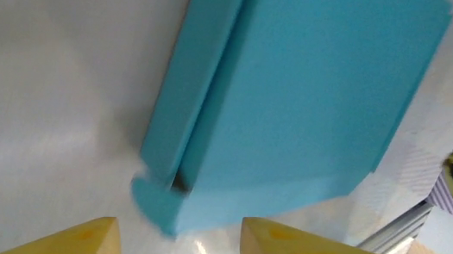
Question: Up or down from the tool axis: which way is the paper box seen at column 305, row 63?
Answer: up

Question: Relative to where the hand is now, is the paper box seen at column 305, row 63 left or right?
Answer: right

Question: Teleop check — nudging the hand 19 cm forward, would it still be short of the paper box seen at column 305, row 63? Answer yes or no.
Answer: no

